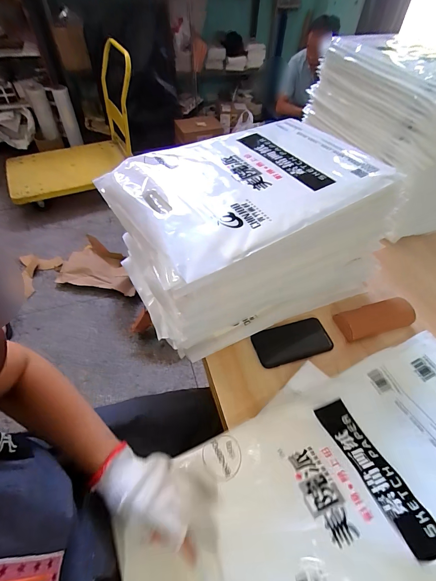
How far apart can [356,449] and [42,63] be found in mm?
2707

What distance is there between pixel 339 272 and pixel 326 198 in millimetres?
198

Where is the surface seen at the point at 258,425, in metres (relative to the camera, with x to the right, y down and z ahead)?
(0.064, 0.213, 0.469)

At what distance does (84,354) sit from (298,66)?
236.5 centimetres

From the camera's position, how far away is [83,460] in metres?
0.387

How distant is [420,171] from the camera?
0.626 meters

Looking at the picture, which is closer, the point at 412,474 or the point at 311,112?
the point at 412,474

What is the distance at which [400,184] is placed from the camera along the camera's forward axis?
512mm

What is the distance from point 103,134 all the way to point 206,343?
8.258 feet

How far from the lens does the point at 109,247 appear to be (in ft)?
6.102

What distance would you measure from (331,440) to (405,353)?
0.805 feet

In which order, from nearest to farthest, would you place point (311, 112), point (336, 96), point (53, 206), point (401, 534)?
point (401, 534) → point (336, 96) → point (311, 112) → point (53, 206)

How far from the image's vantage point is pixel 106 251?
1754mm

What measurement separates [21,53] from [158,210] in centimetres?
236.0

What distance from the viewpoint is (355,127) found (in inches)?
29.64

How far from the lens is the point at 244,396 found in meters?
0.517

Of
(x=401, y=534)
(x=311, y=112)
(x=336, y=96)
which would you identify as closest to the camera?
(x=401, y=534)

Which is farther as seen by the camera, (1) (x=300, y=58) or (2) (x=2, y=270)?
(1) (x=300, y=58)

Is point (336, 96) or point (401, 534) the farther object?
point (336, 96)

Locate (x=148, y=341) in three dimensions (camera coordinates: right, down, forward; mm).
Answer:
(-341, 249, 1467)

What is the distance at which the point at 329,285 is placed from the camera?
0.621m

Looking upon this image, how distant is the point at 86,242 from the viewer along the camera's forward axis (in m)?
1.854

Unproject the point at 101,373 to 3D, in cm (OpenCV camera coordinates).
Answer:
(-53.0, 37.8, 135.5)
